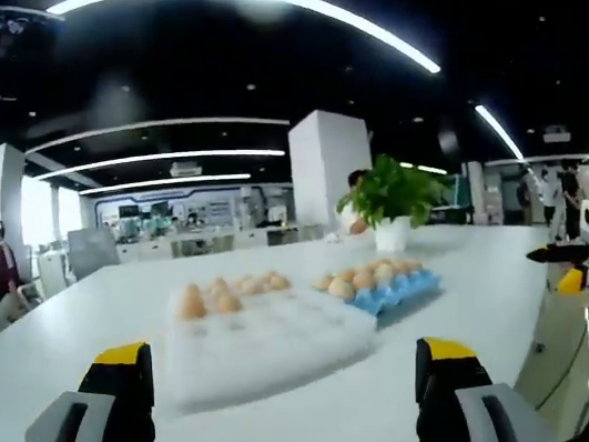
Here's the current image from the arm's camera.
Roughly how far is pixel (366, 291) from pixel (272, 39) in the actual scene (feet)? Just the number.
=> 9
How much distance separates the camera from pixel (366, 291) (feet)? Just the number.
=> 1
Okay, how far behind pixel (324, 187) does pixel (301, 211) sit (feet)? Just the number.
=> 2
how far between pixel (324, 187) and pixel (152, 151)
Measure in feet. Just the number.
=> 12
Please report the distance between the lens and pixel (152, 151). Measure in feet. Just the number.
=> 14
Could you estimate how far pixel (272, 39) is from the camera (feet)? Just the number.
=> 7
